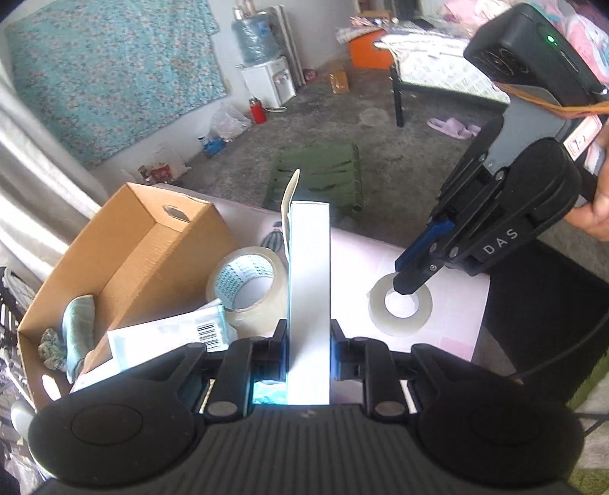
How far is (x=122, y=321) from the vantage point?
0.839 ft

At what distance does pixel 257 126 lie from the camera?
5.885 ft

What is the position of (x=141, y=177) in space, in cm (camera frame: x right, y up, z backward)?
(-96.6, 49.3, -142.5)

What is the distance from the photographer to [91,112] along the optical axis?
1.035 metres

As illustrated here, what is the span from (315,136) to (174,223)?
1279mm

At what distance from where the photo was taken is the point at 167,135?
59.83 inches

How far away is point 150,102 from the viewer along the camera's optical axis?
4.349ft

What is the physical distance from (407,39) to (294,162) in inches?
33.34

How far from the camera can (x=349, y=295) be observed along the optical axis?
0.338 meters

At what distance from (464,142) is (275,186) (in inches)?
41.79

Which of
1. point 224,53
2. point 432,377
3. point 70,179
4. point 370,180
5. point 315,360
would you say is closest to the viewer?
point 432,377

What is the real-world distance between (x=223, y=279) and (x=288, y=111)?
6.040 ft

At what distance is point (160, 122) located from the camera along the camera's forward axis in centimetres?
143.7

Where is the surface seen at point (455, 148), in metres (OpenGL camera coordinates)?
(0.740, 0.562, -1.203)

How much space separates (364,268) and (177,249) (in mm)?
226

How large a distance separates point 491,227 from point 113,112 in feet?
5.711

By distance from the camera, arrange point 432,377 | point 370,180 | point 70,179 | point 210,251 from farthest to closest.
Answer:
point 370,180, point 70,179, point 210,251, point 432,377

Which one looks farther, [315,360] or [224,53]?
[224,53]

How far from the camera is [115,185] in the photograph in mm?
1263

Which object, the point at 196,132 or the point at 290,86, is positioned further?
the point at 290,86

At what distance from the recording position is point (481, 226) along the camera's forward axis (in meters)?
0.145

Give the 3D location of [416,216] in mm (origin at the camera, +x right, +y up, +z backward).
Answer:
(424, 172, -1028)

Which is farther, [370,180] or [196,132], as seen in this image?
[196,132]
